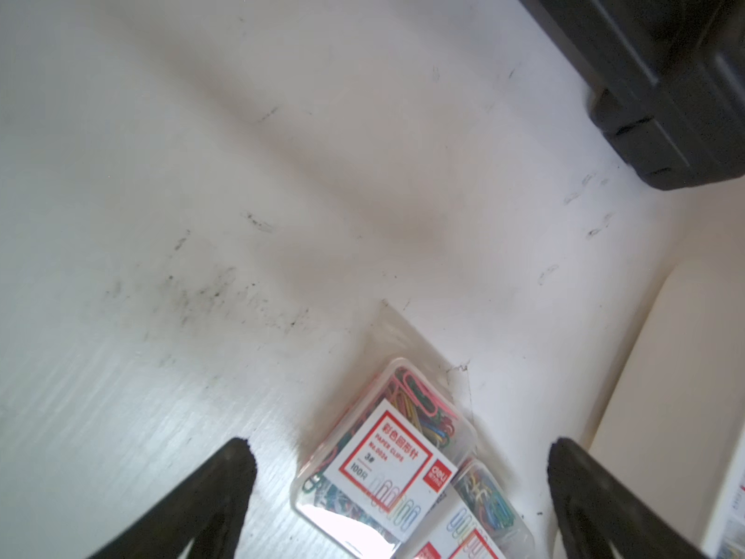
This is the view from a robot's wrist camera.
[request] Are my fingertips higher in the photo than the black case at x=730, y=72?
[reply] no
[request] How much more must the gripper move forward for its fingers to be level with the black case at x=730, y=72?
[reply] 8.7 cm
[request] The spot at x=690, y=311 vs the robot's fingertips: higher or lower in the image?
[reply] higher
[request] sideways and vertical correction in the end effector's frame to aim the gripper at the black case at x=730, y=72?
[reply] 13.5 cm right, 10.1 cm up
